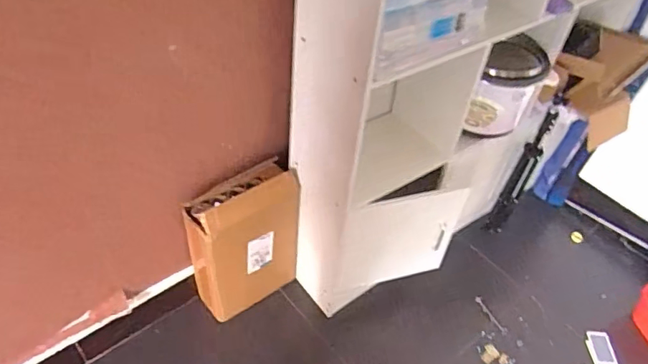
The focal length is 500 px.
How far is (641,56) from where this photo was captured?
1.227 metres

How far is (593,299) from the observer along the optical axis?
1.479 m

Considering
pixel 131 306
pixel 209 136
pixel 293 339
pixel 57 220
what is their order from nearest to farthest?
1. pixel 57 220
2. pixel 209 136
3. pixel 131 306
4. pixel 293 339

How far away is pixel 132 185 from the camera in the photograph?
3.510 ft

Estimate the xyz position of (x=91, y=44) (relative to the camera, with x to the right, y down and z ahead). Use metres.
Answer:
(-0.391, -0.231, 0.849)

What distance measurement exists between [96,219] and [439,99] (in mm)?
821

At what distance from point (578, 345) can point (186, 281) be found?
1.076m

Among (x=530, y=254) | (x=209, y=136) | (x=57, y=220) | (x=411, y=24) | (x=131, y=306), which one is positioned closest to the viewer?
(x=411, y=24)

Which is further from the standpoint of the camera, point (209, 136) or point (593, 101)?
point (593, 101)

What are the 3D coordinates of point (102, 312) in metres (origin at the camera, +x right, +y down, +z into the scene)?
(-0.520, 0.305, 1.184)

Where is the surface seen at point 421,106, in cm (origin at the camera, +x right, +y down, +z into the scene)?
(24.4, -18.8, 125.8)

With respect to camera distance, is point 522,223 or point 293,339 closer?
point 293,339

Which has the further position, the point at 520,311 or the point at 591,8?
the point at 520,311

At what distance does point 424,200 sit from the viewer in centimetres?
118.6

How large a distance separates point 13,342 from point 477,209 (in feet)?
4.238

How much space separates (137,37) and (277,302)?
828mm

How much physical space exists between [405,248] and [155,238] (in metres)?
0.613

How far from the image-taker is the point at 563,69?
4.266ft

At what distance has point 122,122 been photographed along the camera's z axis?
38.48 inches

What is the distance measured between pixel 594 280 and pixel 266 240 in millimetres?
1010

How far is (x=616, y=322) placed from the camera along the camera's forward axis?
4.671 ft

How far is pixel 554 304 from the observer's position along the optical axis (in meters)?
1.470

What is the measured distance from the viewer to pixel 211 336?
136.8 centimetres
